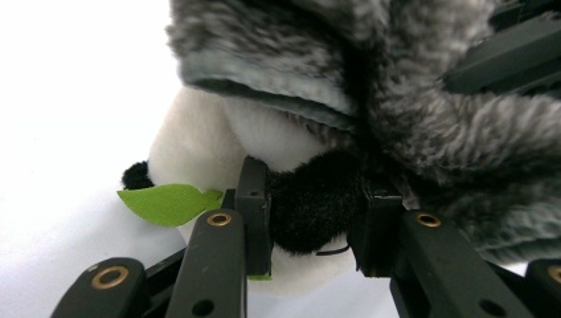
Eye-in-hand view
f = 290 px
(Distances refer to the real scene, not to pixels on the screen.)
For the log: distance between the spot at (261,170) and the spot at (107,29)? Roughly 20.7 cm in a straight line.
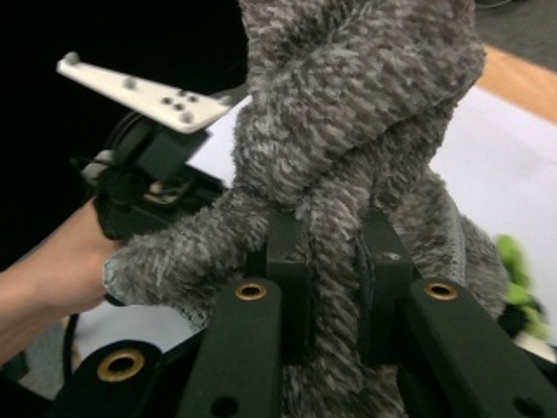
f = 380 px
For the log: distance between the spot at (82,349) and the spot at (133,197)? Roughly 27.3 cm in a straight line.
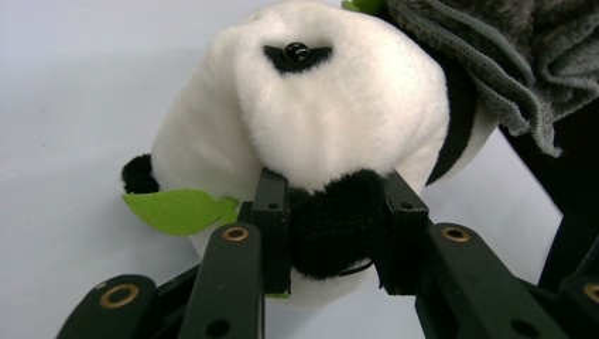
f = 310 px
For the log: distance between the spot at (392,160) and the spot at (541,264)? Roughly 41.3 cm in a straight line.
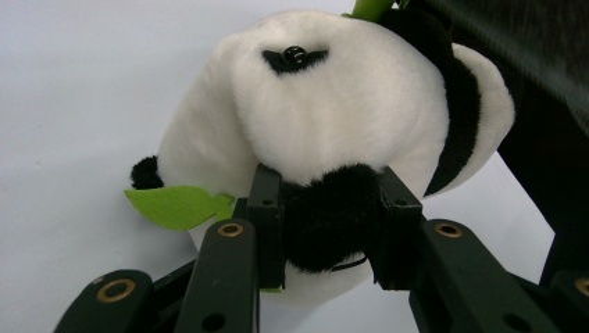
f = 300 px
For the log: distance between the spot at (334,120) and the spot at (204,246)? Roughly 6.8 cm in a straight line.
